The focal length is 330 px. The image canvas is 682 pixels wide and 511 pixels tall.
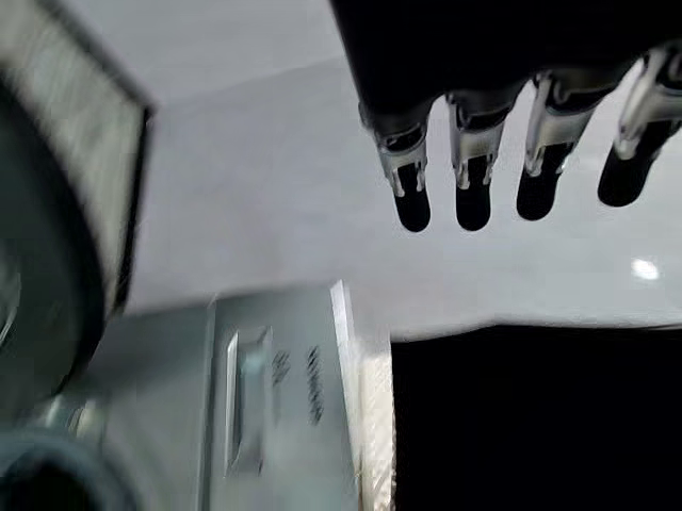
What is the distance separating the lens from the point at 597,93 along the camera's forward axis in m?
0.096

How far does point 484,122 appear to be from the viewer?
118 millimetres

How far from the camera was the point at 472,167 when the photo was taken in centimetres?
14.9

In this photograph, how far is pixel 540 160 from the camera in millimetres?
143

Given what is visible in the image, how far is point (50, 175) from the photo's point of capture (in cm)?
14.7

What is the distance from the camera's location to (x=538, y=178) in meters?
0.154

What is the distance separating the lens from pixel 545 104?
11.3 centimetres

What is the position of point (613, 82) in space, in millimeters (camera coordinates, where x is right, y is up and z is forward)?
(70, 51, 88)

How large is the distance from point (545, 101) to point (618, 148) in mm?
50

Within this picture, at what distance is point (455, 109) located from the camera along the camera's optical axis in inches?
4.35

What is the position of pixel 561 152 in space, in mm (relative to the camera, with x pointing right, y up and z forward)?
(87, 51, 138)

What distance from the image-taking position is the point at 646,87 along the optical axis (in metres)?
0.106

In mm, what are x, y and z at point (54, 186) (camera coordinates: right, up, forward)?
(-134, 40, 151)
